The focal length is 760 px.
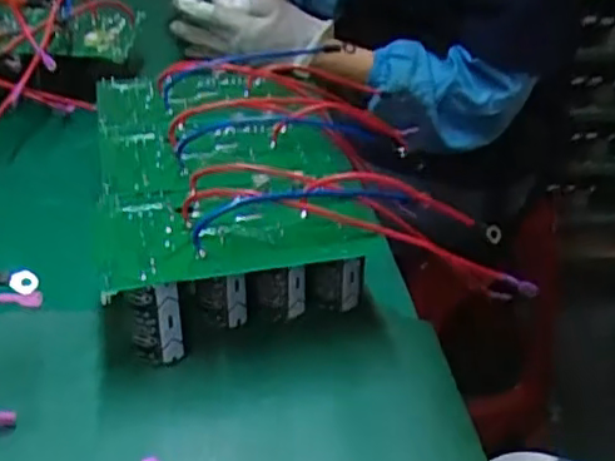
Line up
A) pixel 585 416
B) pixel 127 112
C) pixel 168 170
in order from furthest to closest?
pixel 585 416 > pixel 127 112 > pixel 168 170

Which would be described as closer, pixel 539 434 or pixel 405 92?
pixel 405 92

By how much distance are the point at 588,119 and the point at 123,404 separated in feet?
4.10

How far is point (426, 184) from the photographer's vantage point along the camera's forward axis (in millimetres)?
869

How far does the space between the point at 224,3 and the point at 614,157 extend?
3.393 feet

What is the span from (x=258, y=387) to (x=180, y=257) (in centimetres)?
8.3

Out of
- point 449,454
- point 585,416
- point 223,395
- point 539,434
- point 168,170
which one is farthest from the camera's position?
point 585,416

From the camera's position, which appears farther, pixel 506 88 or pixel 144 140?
pixel 506 88

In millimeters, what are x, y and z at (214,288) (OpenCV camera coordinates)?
(-53, 34, 439)

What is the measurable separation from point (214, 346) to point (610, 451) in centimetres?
108.5

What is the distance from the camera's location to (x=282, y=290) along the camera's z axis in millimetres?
447

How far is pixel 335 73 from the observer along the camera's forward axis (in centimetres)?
65.3

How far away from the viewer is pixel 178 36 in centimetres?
84.6

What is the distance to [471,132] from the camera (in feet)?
2.73

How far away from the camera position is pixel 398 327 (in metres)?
0.46

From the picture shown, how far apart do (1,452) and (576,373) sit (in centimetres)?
122.8

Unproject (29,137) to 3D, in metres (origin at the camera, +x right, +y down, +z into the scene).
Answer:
(-0.233, -0.078, 0.640)

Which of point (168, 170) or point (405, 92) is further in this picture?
point (405, 92)

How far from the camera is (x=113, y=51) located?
0.72 metres

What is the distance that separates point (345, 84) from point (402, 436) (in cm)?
36.4

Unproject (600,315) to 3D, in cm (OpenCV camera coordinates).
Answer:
(57.1, 16.5, 147.5)

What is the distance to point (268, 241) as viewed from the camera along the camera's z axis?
0.44 metres

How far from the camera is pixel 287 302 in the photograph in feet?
1.49
